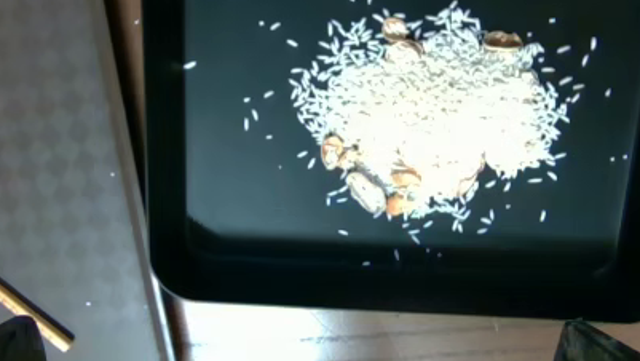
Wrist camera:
the surface at column 530, row 202 to the surface at column 262, row 293 dist - 15.9 cm
point-to-point distance the surface at column 308, row 160–the surface at column 235, row 45 - 7.5 cm
the surface at column 308, row 160 camera distance - 29.4 cm
